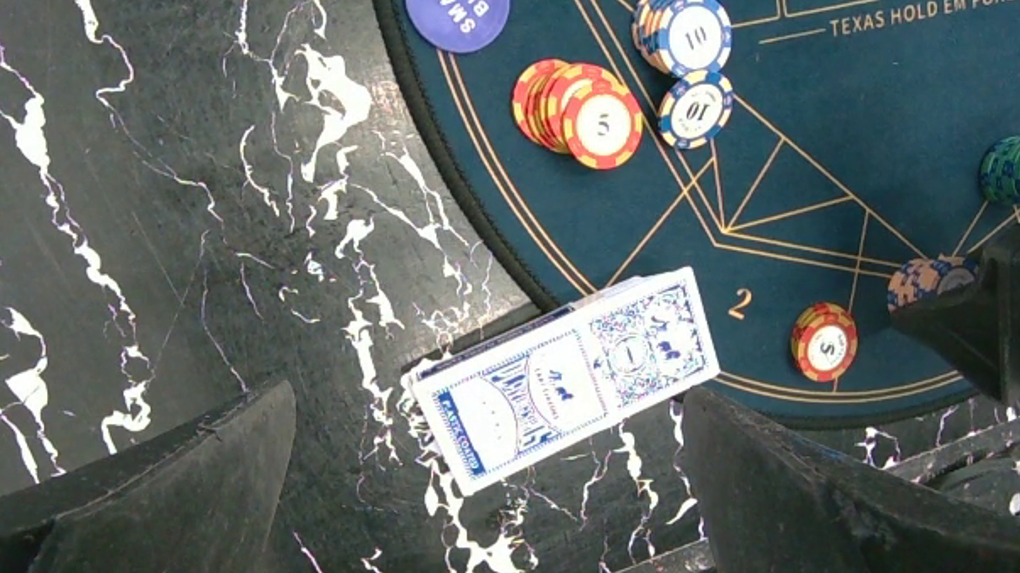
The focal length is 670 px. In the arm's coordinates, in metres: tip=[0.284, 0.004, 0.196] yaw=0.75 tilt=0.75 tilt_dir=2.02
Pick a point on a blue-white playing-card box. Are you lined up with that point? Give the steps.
Blue-white playing-card box: at (618, 352)
Going straight down, the gripper lands at: (391, 296)
Gap right in the image ≈ 0.110 m
Gap up in the image ≈ -0.029 m
Image right, in the arm's axes = (cos(yaw), sin(yaw)) = (cos(0.75), sin(0.75)) = (0.732, 0.682)
Image up, in the arm's axes = (-sin(yaw), cos(yaw)) = (-0.682, 0.732)
Move = gap right · image right + gap up · image up = 0.110 · (0.732, 0.682) + (-0.029) · (-0.682, 0.732) = (0.100, 0.054) m
Goal = tip + move = (0.284, 0.004) + (0.100, 0.054) = (0.384, 0.058) m
Length of the move = √(0.100² + 0.054²) = 0.114 m
Lined up (within 0.02 m)? 0.114 ≥ 0.02, so no
